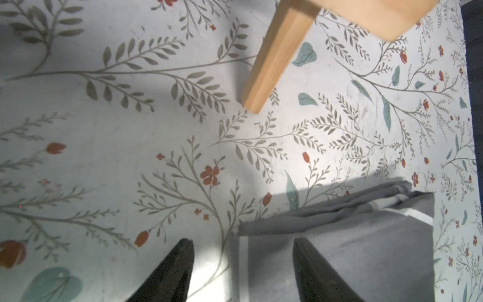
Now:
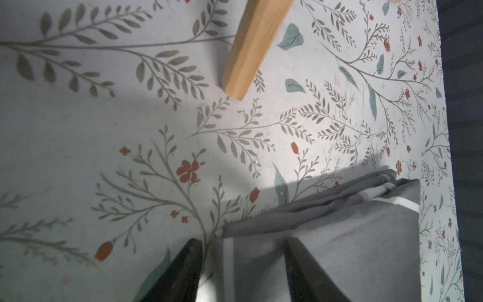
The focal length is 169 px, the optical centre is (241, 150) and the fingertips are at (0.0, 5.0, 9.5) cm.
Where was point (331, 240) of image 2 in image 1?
[339, 245]
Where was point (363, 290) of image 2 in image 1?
[371, 298]
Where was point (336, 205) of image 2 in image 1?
[345, 213]
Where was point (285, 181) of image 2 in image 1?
[296, 187]
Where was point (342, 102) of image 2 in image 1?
[354, 114]
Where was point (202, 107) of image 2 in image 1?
[224, 120]
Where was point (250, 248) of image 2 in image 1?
[262, 246]
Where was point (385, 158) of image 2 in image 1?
[400, 169]
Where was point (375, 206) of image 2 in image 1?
[385, 216]
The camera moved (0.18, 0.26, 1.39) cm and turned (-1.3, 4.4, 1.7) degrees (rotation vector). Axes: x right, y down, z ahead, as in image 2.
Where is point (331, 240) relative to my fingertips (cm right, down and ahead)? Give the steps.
Same point in image 1: (339, 245)
Lens distortion: small
With the camera's turn undone = (339, 245) rotated by (1.3, -4.4, -1.7) degrees = (324, 234)
Parallax in x = 324 − 331 = -7 px, too small to triangulate
Depth by eye ≈ 11.4 cm
Right of the camera ≈ 6.1 cm
Down from the camera ≈ 5.7 cm
From the fingertips = (right, down, depth) − fingertips = (6.1, 5.7, 11.4) − (0.0, 5.0, 9.5) = (6.1, 0.7, 1.9) cm
Would closing now pinch that exact spot? no
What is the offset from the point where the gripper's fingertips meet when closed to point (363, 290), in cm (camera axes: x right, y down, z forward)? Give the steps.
Same point in image 1: (371, 298)
Lens distortion: small
With the camera's turn undone = (371, 298) rotated by (1.3, -4.4, -1.7) degrees = (353, 280)
Parallax in x = 353 − 363 = -10 px
Pixels from centre = 353 − 241 = 112 px
Depth = (focal length × move right − pixels from centre × move ahead) / parallax = (169 × 0.18 − 112 × 1.39) / (-10) = (30.42 − 155.68) / (-10) = -125.26 / (-10) = 12.5 cm
Right of the camera ≈ 9.0 cm
Down from the camera ≈ 9.7 cm
From the fingertips = (right, down, depth) − fingertips = (9.0, 9.7, 12.5) − (0.0, 5.0, 9.5) = (9.0, 4.7, 3.0) cm
Would closing now pinch that exact spot? no
